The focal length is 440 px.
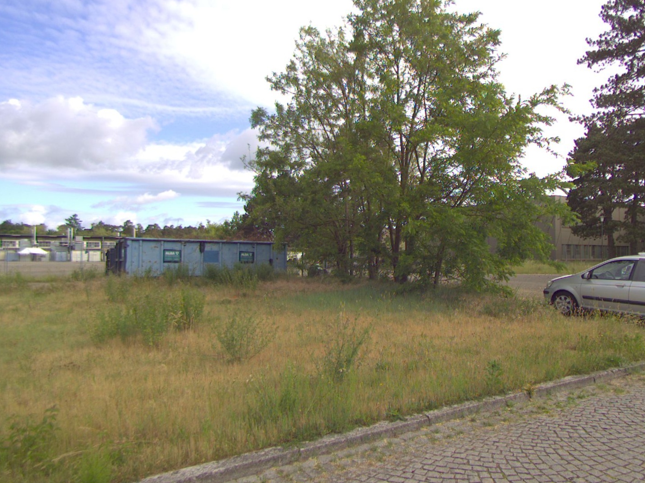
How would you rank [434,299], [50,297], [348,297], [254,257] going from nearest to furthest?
[434,299] < [348,297] < [50,297] < [254,257]

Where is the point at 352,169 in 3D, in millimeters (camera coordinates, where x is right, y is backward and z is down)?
(745, -10954, -1729)

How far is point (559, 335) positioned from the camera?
713 cm

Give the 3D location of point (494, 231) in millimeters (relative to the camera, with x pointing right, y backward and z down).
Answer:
(5493, -13789, -321)

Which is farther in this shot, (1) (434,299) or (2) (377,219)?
(2) (377,219)

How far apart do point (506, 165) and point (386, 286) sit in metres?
4.66

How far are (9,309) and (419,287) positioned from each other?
34.2 feet

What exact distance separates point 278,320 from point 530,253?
673cm

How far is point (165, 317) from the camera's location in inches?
327

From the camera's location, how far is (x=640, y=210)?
45.2 meters

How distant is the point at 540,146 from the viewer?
42.2 ft

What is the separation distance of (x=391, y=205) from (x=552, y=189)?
3.82 m

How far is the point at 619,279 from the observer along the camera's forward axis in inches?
365

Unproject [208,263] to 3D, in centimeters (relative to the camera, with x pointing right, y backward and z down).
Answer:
(-418, -1657, 78)

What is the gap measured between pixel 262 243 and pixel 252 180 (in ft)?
15.3

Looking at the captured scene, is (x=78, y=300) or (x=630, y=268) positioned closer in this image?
(x=630, y=268)

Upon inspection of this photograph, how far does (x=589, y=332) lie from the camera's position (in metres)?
7.02

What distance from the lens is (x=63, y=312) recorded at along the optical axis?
10.6 m

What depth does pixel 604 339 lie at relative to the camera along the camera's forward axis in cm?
665

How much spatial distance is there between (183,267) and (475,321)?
35.9 feet

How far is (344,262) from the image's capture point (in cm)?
1529

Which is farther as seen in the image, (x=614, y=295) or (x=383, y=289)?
(x=383, y=289)

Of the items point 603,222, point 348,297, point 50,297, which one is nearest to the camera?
point 348,297
